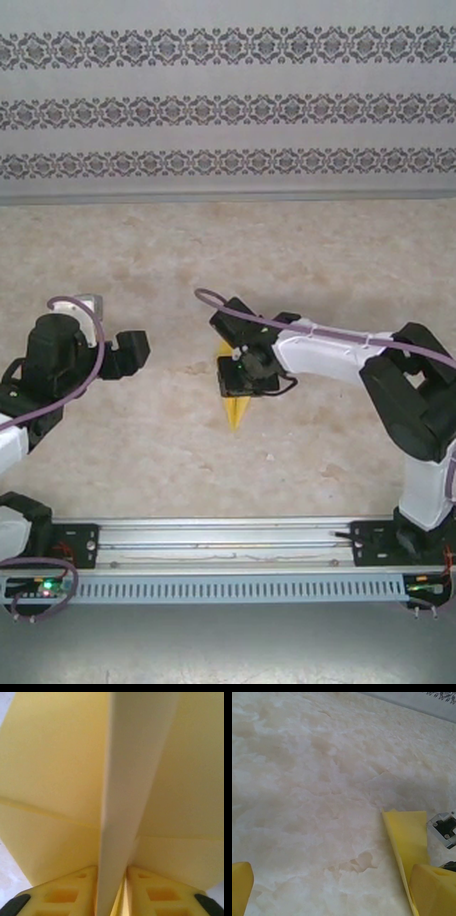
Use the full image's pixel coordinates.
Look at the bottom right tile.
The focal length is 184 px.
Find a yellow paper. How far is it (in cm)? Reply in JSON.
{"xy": [407, 839], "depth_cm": 29.3}
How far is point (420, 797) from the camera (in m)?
0.392
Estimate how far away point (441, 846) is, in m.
0.349
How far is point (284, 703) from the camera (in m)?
0.356
